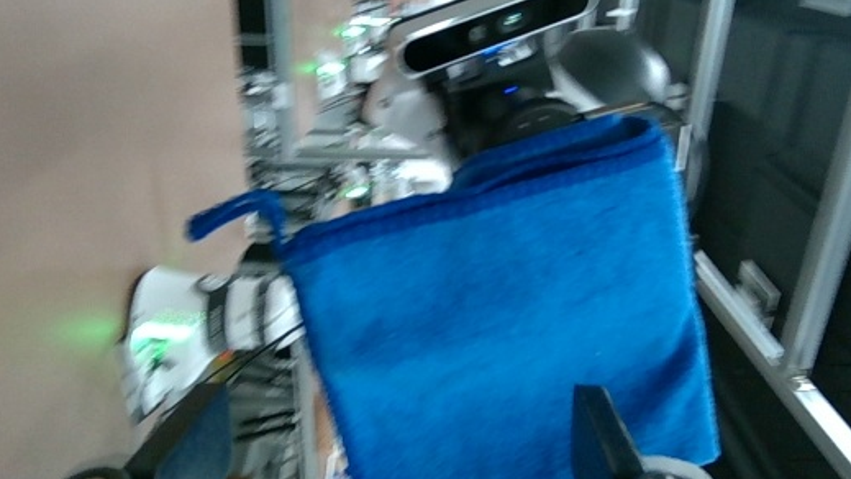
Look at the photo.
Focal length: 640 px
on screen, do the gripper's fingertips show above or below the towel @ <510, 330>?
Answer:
Below
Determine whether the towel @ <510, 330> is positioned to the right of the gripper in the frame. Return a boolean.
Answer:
True
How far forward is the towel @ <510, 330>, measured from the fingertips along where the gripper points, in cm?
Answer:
6.1 cm
